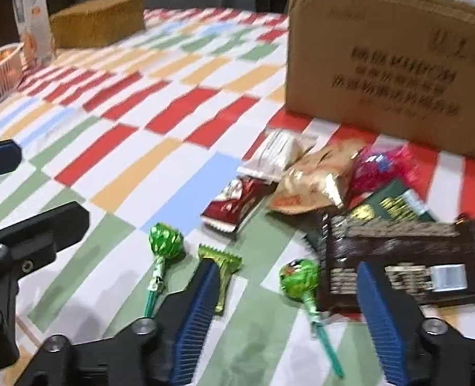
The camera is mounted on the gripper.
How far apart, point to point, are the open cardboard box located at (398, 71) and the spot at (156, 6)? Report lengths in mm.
940 millimeters
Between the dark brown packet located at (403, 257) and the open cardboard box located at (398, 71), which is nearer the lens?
The dark brown packet
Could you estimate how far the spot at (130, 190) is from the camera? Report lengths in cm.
27.8 centimeters
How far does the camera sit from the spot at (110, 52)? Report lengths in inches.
23.1 inches
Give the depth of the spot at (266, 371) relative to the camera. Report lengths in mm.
161 millimeters
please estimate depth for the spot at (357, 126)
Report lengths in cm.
32.3 centimeters
